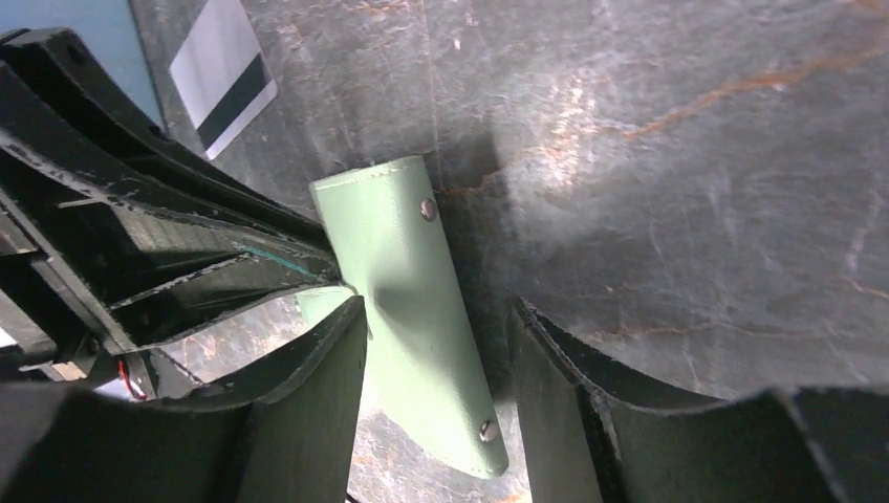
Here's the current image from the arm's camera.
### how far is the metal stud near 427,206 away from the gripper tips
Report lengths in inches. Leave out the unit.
1.4

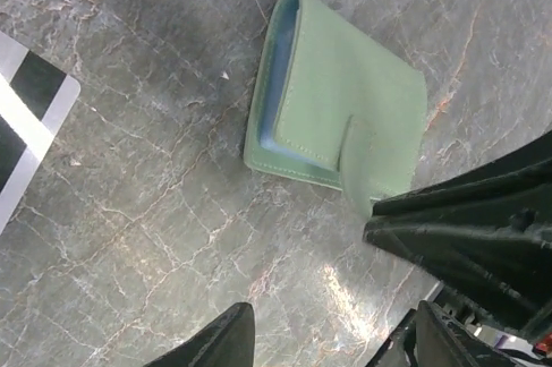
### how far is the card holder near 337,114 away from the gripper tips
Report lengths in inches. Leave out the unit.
4.6

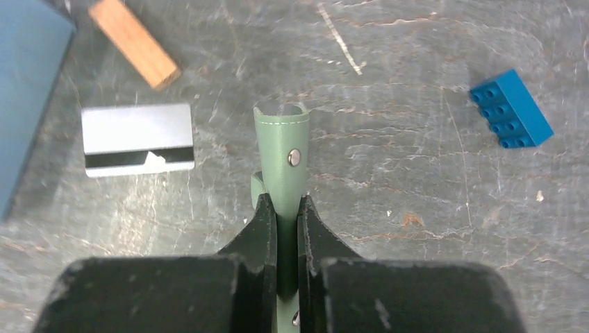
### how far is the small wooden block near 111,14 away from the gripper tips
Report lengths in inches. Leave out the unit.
8.0

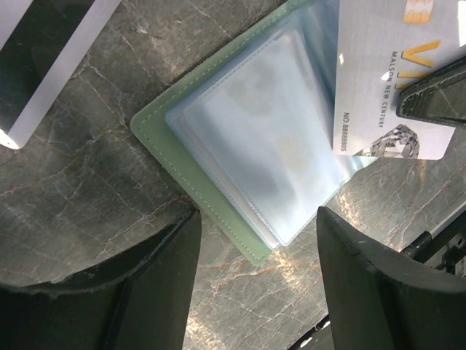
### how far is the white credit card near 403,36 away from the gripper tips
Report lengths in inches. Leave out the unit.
3.7

